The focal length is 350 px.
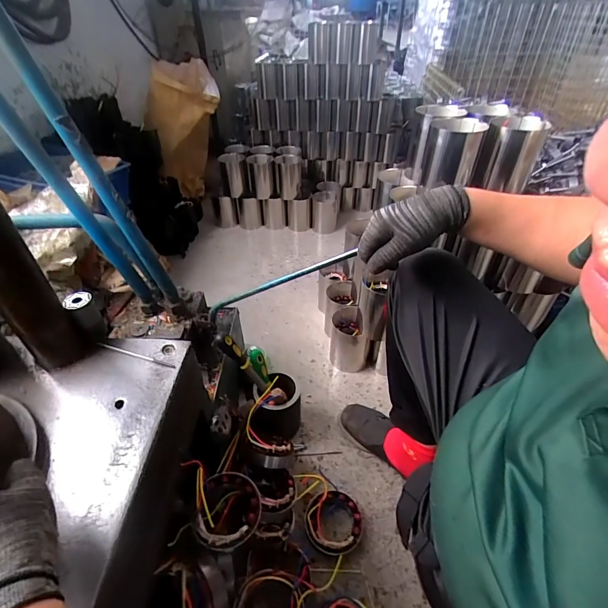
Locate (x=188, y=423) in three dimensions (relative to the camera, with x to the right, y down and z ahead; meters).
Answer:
(-0.193, 0.200, 0.589)

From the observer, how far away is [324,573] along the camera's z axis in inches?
27.03

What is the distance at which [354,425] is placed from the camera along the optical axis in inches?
33.73

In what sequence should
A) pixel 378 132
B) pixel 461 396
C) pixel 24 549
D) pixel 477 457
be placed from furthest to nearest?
pixel 378 132 → pixel 461 396 → pixel 477 457 → pixel 24 549

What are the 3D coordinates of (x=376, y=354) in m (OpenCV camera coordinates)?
(0.213, 0.148, 1.042)

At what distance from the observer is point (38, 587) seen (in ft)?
0.782

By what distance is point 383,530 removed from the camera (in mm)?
736

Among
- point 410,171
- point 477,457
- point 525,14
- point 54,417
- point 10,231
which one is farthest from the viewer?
point 525,14

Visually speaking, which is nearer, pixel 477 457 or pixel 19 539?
pixel 19 539

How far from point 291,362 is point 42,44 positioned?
54.89 inches

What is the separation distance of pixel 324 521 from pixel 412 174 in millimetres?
898

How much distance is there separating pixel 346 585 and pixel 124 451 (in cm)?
52.9

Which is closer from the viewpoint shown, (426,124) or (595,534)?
(595,534)

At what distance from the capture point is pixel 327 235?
5.483 feet

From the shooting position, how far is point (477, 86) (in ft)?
6.310

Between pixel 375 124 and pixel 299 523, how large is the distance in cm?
158.3

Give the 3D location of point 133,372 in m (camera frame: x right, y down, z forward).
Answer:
(-0.246, 0.099, 0.508)

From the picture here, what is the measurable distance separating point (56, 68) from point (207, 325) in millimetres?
1317

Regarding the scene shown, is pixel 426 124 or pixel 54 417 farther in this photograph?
pixel 426 124

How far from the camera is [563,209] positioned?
446 millimetres

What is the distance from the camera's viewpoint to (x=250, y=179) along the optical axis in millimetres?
1660

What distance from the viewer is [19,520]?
0.268m

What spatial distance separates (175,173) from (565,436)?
6.473 feet
